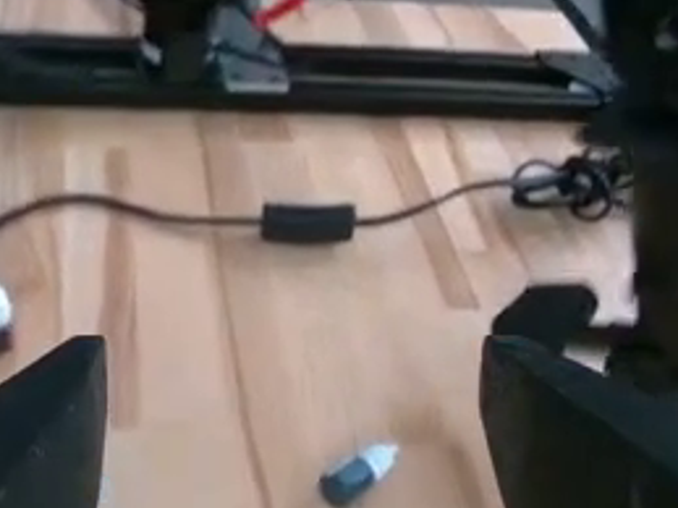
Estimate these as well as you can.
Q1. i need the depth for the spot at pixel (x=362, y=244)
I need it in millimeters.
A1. Approx. 584 millimeters.

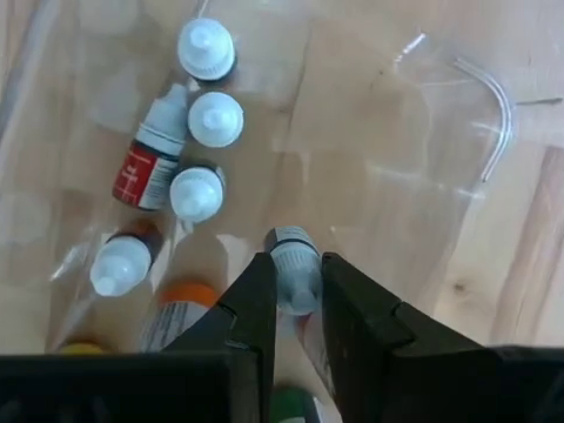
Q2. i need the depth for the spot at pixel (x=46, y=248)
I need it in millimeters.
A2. Approx. 158 millimeters.

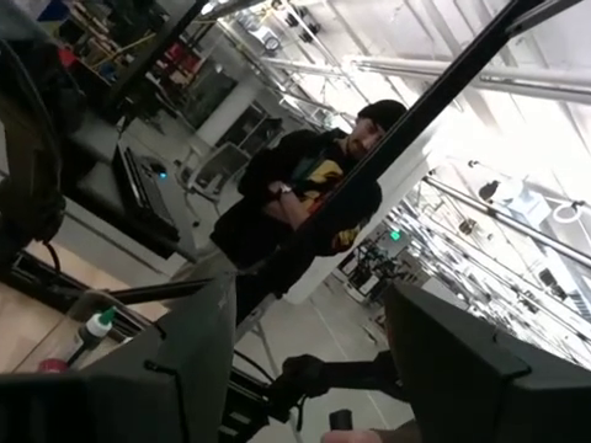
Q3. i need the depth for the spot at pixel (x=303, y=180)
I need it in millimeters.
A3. Approx. 1479 millimeters.

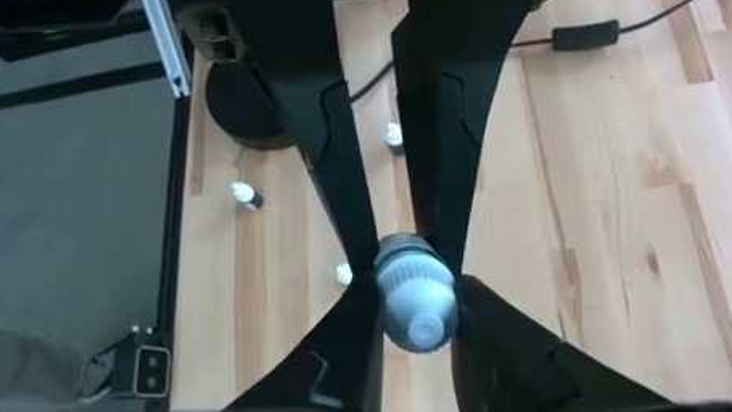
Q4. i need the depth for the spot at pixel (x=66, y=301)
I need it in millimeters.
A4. Approx. 1524 millimeters.

